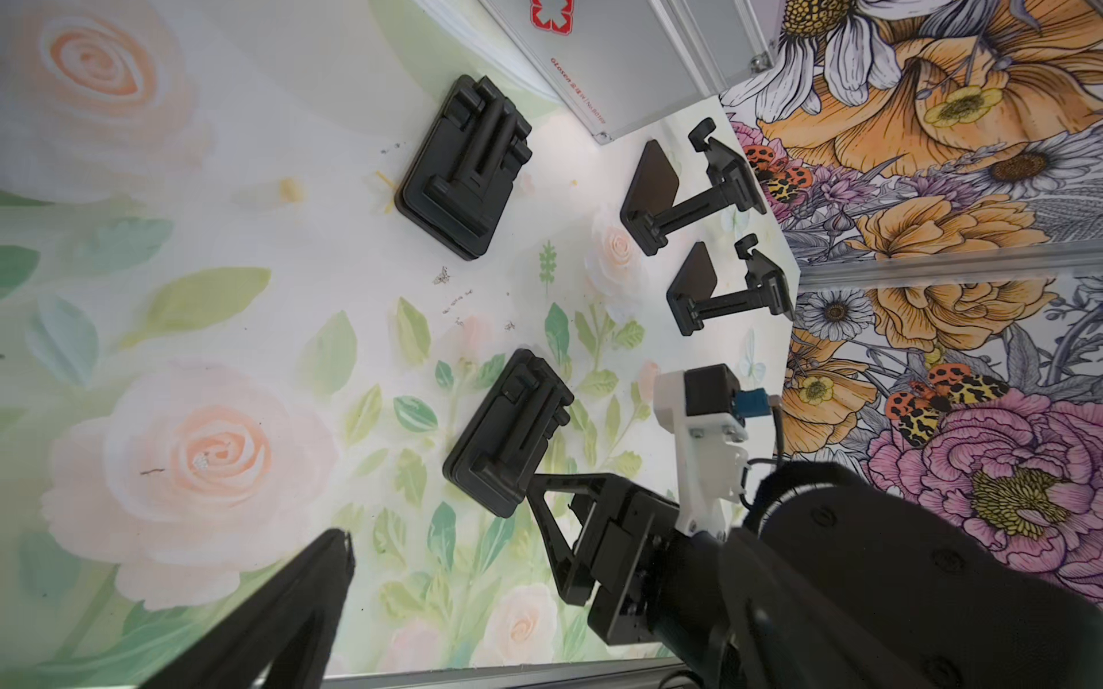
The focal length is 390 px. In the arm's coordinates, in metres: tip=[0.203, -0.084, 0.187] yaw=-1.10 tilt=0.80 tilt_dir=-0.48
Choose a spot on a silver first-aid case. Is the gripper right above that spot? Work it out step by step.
Silver first-aid case: pixel (629, 58)
Where the gripper would land: (344, 412)
Error right in the image: about 0.197 m
Error up in the image: about 0.246 m
Image right, in the arm's axes = (cos(yaw), sin(yaw)) = (cos(-1.10), sin(-1.10)) = (0.454, -0.891)
Image up, in the arm's axes = (-sin(yaw), cos(yaw)) = (0.891, 0.454)
Move = error right * image right + error up * image up = 0.197 * (0.454, -0.891) + 0.246 * (0.891, 0.454) = (0.309, -0.064) m
Target = tip + move = (0.203, -0.084) + (0.309, -0.064) = (0.512, -0.148) m
Distance to move = sqrt(0.309^2 + (-0.064)^2) = 0.316 m
Lined up (within 0.02 m)? 0.316 >= 0.02, so no
